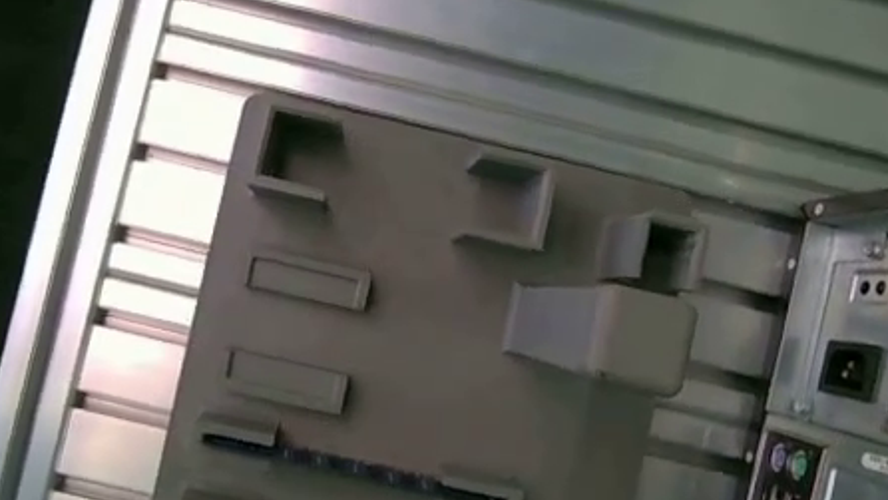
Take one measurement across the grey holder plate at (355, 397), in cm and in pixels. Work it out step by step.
Actual size ~ 21.7 cm
Edges: (197, 307), (651, 413)
Size in the image = sqrt((651 - 197)**2 + (413 - 307)**2) = 466 px
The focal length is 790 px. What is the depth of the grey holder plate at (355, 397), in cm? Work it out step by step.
Depth = focal length * actual size / size in the image = 790 * 21.7 / 466 = 36.8 cm
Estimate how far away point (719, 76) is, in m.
0.378
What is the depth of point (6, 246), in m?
1.202
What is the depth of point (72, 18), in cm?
122.2
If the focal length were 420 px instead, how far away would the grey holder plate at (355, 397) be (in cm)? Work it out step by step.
Depth = focal length * actual size / size in the image = 420 * 21.7 / 466 = 19.6 cm
